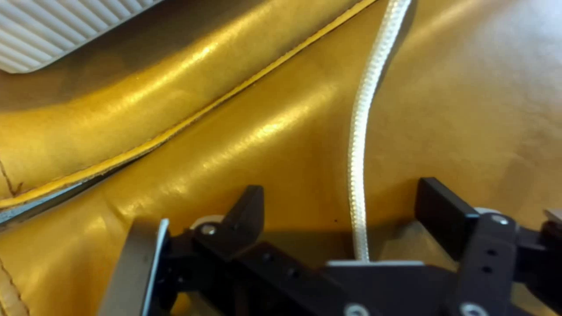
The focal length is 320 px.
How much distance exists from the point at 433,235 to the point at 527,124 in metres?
0.08

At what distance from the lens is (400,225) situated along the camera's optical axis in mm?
162

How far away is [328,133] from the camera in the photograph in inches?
6.63

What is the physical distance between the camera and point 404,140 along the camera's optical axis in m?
0.17

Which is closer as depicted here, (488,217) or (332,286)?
(332,286)

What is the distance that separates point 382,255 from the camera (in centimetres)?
16.0

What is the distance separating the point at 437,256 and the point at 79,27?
20.4cm

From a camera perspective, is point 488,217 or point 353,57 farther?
point 353,57

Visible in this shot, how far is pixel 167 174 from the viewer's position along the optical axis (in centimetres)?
16.5

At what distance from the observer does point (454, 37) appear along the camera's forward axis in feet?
0.57

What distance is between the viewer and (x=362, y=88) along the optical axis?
16.5 centimetres

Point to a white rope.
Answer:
(359, 127)

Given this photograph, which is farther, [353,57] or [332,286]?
[353,57]

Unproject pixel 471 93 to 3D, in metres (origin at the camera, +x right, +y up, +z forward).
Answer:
(0.100, 0.034, 0.169)

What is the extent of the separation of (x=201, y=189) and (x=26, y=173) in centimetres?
7.7

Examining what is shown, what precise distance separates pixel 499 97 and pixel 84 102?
212mm

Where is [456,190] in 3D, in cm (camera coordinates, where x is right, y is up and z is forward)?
(8.9, -1.6, 16.3)

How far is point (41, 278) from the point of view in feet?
0.47
